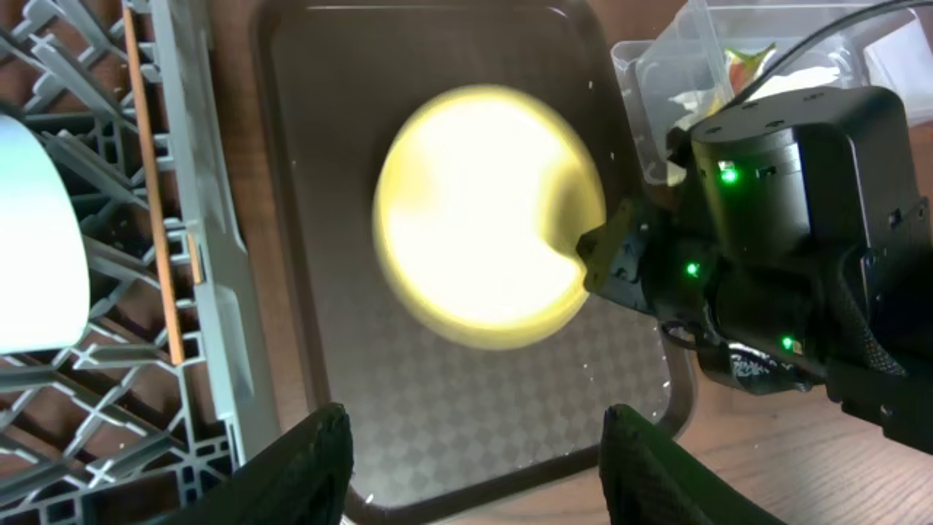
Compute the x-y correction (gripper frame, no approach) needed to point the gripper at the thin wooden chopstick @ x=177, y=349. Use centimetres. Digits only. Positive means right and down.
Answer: (-17.6, 9.9)
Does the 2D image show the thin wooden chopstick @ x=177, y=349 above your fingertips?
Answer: yes
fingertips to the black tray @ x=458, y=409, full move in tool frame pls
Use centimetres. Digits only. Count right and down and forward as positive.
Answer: (-0.8, 17.6, 19.3)
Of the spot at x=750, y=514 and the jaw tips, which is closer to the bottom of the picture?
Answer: the spot at x=750, y=514
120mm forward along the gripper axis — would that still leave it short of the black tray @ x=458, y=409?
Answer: yes
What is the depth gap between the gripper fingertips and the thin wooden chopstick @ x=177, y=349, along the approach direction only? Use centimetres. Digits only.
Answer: 16.0
